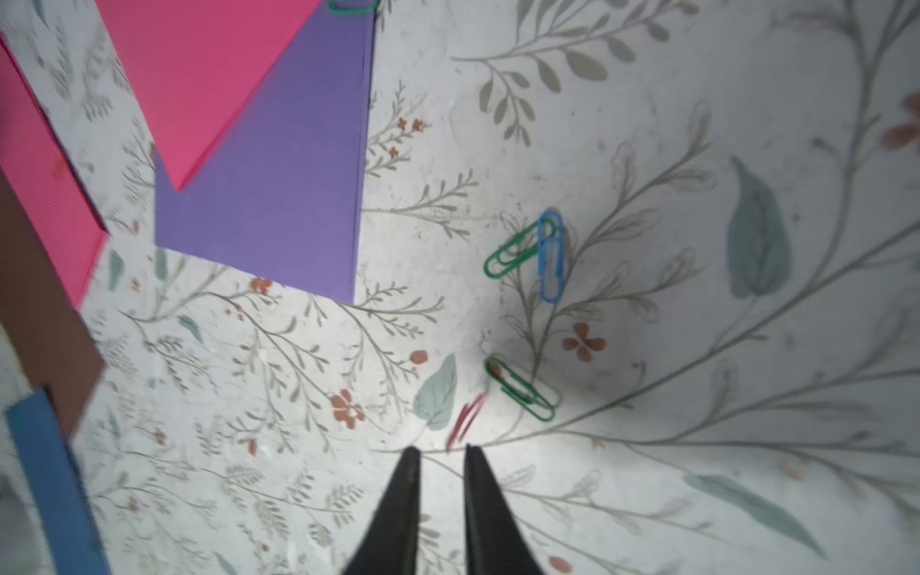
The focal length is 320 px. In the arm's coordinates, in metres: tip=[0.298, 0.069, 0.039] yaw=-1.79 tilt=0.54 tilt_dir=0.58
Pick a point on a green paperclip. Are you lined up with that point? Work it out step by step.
Green paperclip: pixel (528, 400)
Spot straight below the gripper: (480, 416)
Offset right in the image ≈ 0.018 m
Offset up in the image ≈ 0.009 m
Image right, in the arm's axes = (cos(yaw), sin(yaw)) = (cos(-1.79), sin(-1.79)) = (-0.217, -0.976)
Image up, in the arm's axes = (-sin(yaw), cos(yaw)) = (0.976, -0.217)
Move = offset right · image right + offset up · image up = 0.018 · (-0.217, -0.976) + 0.009 · (0.976, -0.217) = (0.005, -0.020) m
Goal = tip + move = (0.298, 0.069) + (0.005, -0.020) = (0.303, 0.049) m
Length of the move = √(0.005² + (-0.020)²) = 0.021 m
Lined up (within 0.02 m)? 0.021 ≥ 0.02, so no
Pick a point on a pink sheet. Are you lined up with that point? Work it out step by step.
Pink sheet: pixel (199, 51)
Spot straight below the gripper: (480, 416)
Offset right in the image ≈ -0.146 m
Offset up in the image ≈ 0.150 m
Image right, in the arm's axes = (cos(yaw), sin(yaw)) = (cos(-1.79), sin(-1.79)) = (-0.217, -0.976)
Image up, in the arm's axes = (-sin(yaw), cos(yaw)) = (0.976, -0.217)
Move = offset right · image right + offset up · image up = -0.146 · (-0.217, -0.976) + 0.150 · (0.976, -0.217) = (0.178, 0.110) m
Goal = tip + move = (0.298, 0.069) + (0.178, 0.110) = (0.476, 0.179) m
Length of the move = √(0.178² + 0.110²) = 0.209 m
Lined up (within 0.02 m)? 0.209 ≥ 0.02, so no
